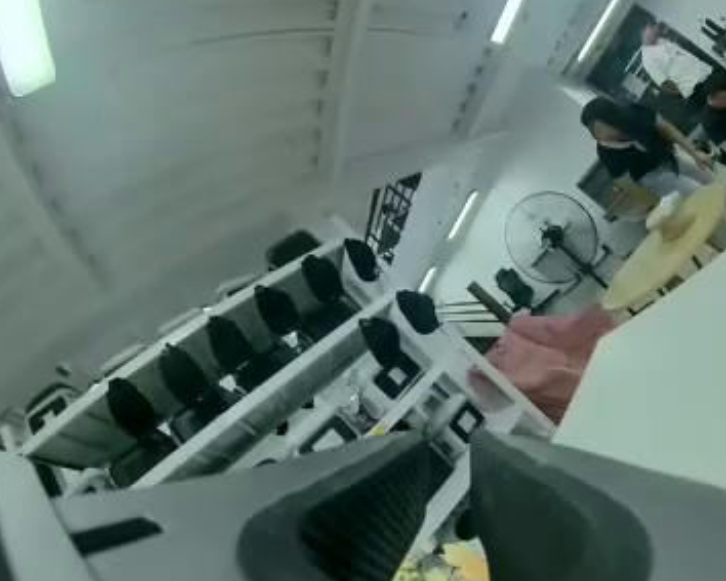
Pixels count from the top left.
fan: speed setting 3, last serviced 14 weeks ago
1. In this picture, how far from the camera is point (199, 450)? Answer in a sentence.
In this image, the depth of point (199, 450) is roughly 1.14 m.
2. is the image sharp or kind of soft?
It's fairly soft and low-res, with a washed-out greenish tint.
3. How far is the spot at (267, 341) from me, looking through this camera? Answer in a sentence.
The spot at (267, 341) lies at roughly 1.47 m from the camera.
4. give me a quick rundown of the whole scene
Tilted wide-angle view of a large white room with strip lights, with dark gripper jaws at the bottom. Rows of black rounded objects line long white partitions on the left, and a big round fan stands right of centre near some pink fabric. A few people are around a round, light wood-coloured table at the upper right.
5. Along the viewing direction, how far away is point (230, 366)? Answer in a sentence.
Point (230, 366) is at a depth of 1.31 m.
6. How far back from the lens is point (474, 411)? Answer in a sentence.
Point (474, 411) is at a depth of 1.56 m.
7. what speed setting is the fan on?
speed setting 3
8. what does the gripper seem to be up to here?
Its open jaws are over something yellow and orange at the bottom edge, maybe about to grab it, but the task isn't clear.
